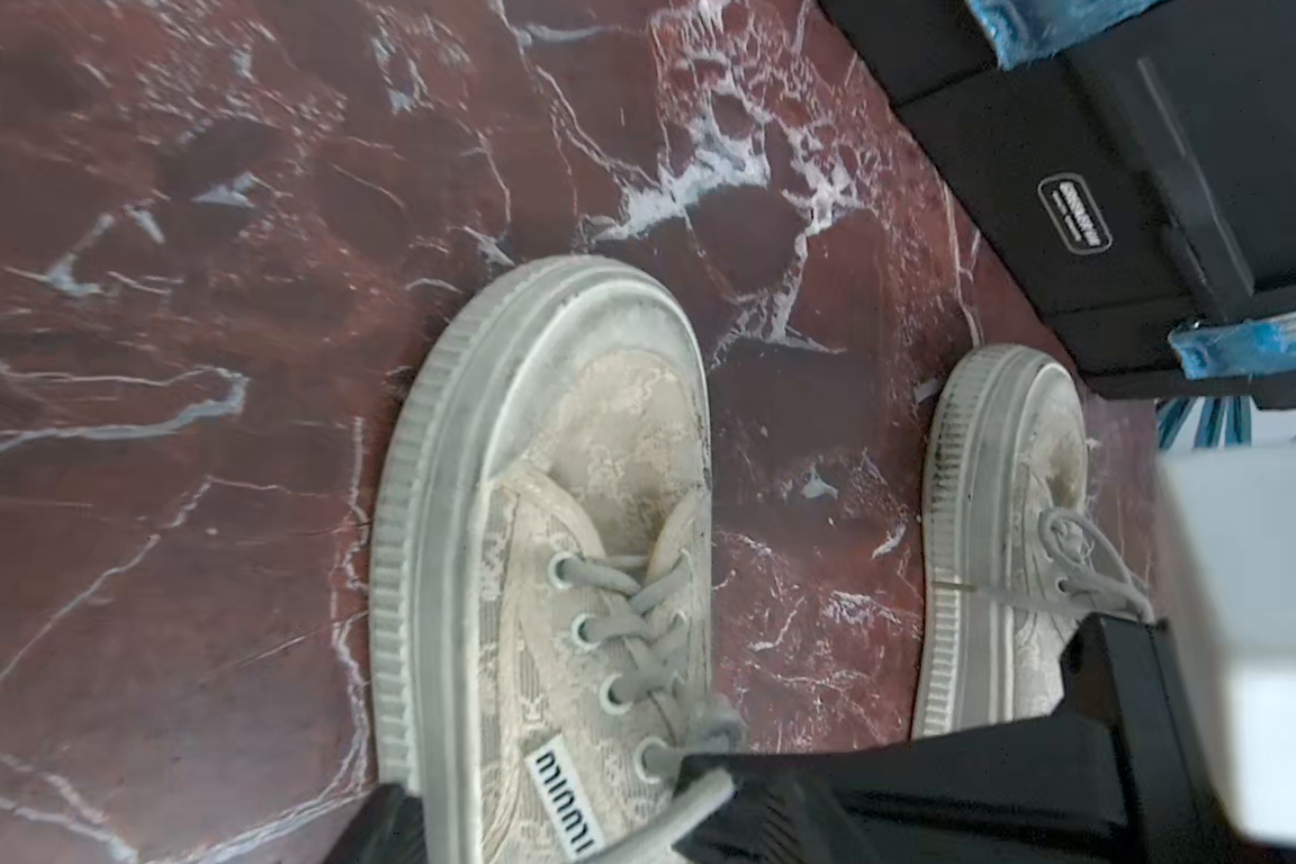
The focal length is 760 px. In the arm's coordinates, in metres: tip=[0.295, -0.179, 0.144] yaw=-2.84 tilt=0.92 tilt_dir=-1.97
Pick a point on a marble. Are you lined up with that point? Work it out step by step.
Marble: pixel (74, 57)
Going straight down, the gripper lands at: (266, 669)
Error right in the picture ~ -0.056 m
Error up in the picture ~ 0.138 m
Picture right, in the arm's axes = (cos(yaw), sin(yaw)) = (cos(-2.84), sin(-2.84)) = (-0.955, -0.297)
Picture up, in the arm's axes = (-sin(yaw), cos(yaw)) = (0.297, -0.955)
Move = error right * picture right + error up * picture up = -0.056 * (-0.955, -0.297) + 0.138 * (0.297, -0.955) = (0.094, -0.115) m
New position = tip + move = (0.295, -0.179) + (0.094, -0.115) = (0.389, -0.294) m
Length of the move = sqrt(0.094**2 + (-0.115)**2) = 0.149 m
Lined up (within 0.02 m)? 0.149 >= 0.02, so no
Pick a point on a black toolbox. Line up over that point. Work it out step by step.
Black toolbox: pixel (1199, 170)
Going straight down, the gripper lands at: (266, 669)
Error right in the picture ~ 0.384 m
Error up in the picture ~ 0.195 m
Picture right, in the arm's axes = (cos(yaw), sin(yaw)) = (cos(-2.84), sin(-2.84)) = (-0.955, -0.297)
Picture up, in the arm's axes = (-sin(yaw), cos(yaw)) = (0.297, -0.955)
Move = error right * picture right + error up * picture up = 0.384 * (-0.955, -0.297) + 0.195 * (0.297, -0.955) = (-0.309, -0.300) m
New position = tip + move = (0.295, -0.179) + (-0.309, -0.300) = (-0.014, -0.479) m
Length of the move = sqrt((-0.309)**2 + (-0.300)**2) = 0.431 m
Lined up before the move (within 0.02 m)? 0.431 >= 0.02, so no
